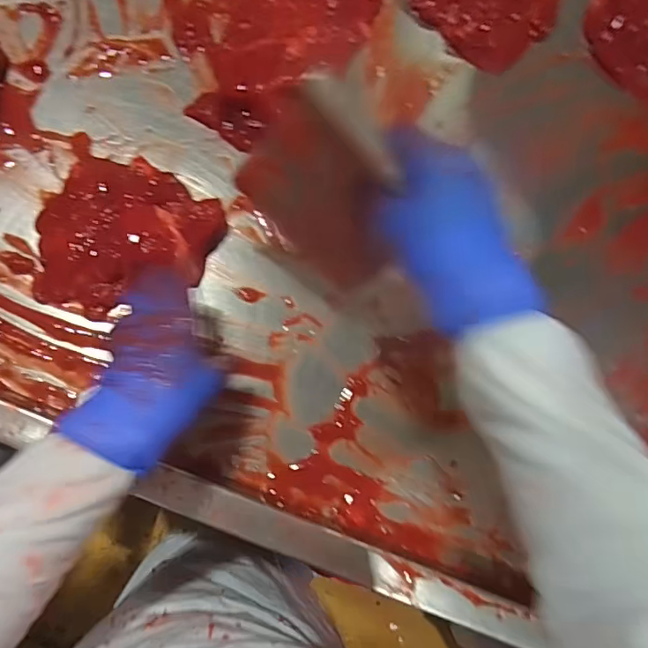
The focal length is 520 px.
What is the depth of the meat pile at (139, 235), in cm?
52.0
